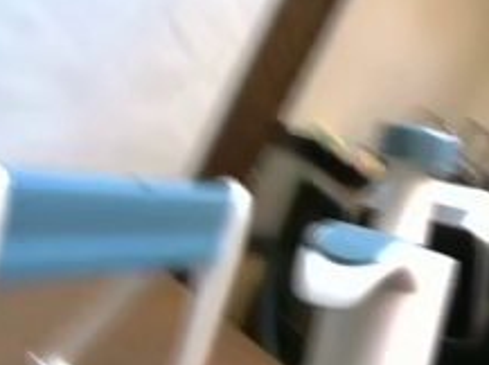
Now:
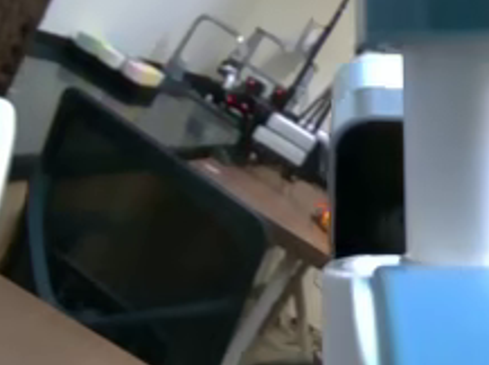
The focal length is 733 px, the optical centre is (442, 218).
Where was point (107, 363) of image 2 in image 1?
out of view
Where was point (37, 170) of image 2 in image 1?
[274, 249]
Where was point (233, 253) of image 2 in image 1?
hidden
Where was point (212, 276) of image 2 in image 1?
hidden
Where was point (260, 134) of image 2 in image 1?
hidden
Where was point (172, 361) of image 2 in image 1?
out of view
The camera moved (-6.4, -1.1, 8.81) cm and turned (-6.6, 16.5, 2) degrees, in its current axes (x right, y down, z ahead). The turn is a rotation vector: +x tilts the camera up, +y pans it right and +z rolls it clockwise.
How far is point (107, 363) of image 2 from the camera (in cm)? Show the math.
In image 1: out of view, so can't triangulate
Depth by eye ≈ 86.0 cm
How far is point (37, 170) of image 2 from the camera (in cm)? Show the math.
In image 1: (274, 249)
Lens distortion: small
With the camera's turn undone = (274, 249) rotated by (6.6, -16.5, -2) degrees = (28, 173)
Shift in x = 28 - 37 = -9 px, too small to triangulate
Depth by eye ≈ 112.9 cm
